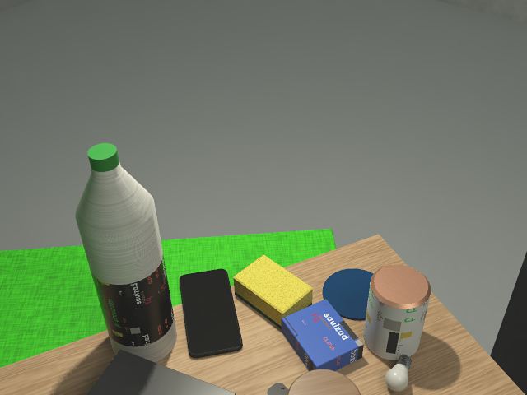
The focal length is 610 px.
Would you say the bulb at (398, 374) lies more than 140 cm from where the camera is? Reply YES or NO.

NO

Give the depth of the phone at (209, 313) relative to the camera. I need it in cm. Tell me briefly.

Roughly 85.6 cm.

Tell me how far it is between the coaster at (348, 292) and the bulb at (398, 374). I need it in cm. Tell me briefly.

The distance is about 16.3 cm.

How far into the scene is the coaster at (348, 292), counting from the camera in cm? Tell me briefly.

Roughly 88.7 cm from the viewpoint.

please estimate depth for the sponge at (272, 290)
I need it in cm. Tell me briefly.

Roughly 84.9 cm from the viewpoint.

